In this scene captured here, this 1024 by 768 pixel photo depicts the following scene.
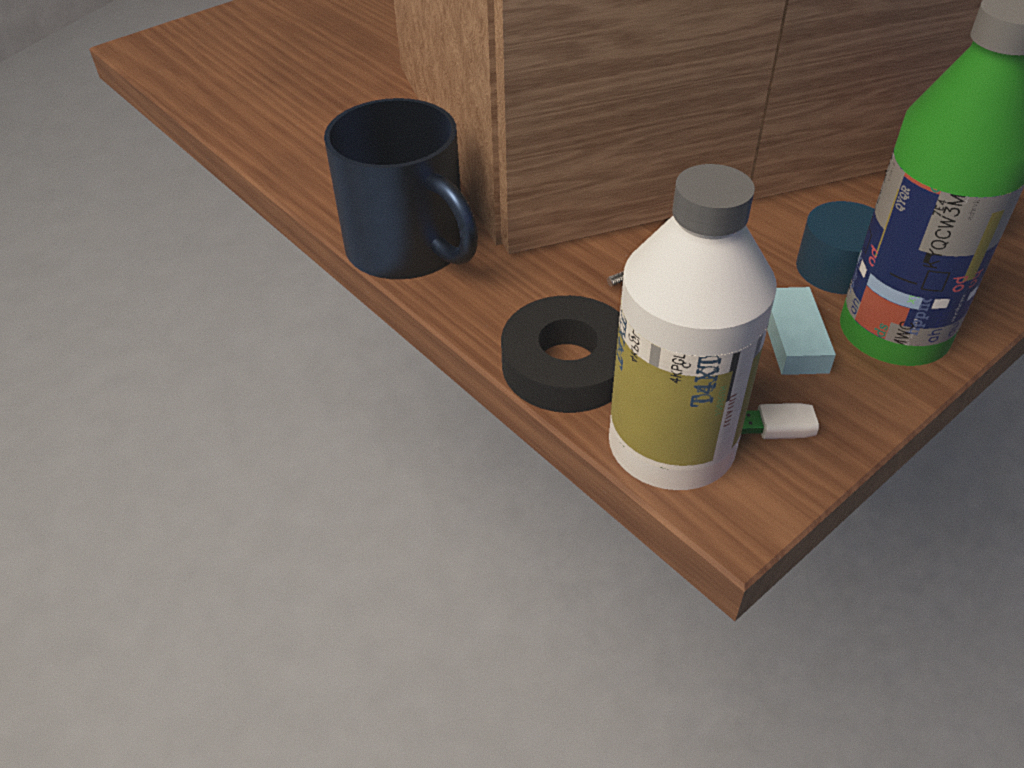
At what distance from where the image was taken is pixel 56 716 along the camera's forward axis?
1.258 meters

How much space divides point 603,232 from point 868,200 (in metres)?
0.181

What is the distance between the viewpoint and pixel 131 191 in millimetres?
2143

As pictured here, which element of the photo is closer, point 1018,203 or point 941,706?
point 1018,203

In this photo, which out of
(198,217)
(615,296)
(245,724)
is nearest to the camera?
(615,296)

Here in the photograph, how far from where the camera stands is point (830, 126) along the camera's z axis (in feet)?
1.894

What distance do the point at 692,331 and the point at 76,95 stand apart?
8.396 feet

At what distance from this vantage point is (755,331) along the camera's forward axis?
37.5 centimetres

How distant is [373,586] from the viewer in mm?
1393

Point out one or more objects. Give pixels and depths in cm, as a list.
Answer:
- mug [403,197]: 51.1 cm
- block [799,333]: 49.3 cm

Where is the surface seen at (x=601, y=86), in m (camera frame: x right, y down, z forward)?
(0.049, -0.164, 0.503)

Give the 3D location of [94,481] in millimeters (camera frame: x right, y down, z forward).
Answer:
(-707, 165, 1543)

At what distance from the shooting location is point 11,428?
1.630 meters

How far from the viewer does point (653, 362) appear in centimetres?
38.6

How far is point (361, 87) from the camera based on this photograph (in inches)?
28.27

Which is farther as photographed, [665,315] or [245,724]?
[245,724]

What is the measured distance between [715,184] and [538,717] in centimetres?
104.1

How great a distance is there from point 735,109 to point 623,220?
9.3cm
